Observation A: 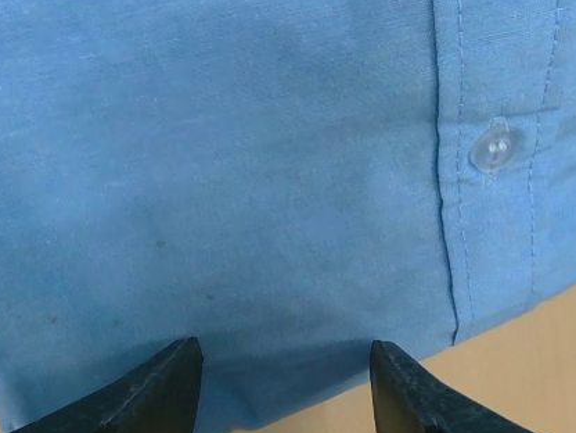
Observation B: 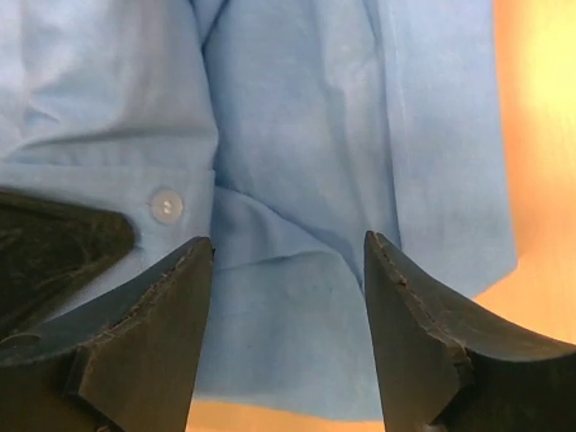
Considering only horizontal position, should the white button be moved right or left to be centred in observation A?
left

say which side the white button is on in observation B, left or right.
left

